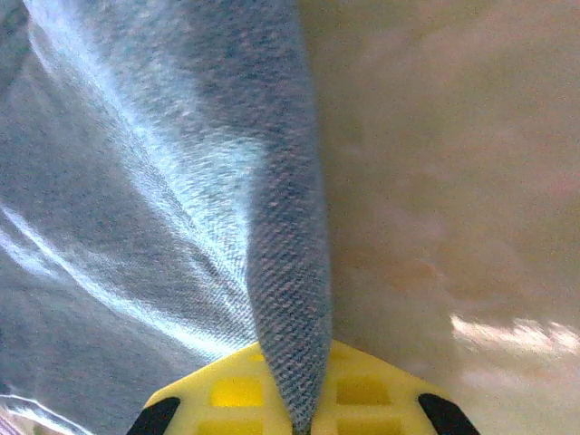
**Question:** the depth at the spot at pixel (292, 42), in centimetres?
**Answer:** 10.1 cm.

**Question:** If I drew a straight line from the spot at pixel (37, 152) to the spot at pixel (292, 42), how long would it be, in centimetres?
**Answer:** 15.1 cm.

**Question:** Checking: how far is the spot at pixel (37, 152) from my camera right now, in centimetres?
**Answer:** 17.7 cm.

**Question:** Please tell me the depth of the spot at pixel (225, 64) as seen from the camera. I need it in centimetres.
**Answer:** 10.9 cm.

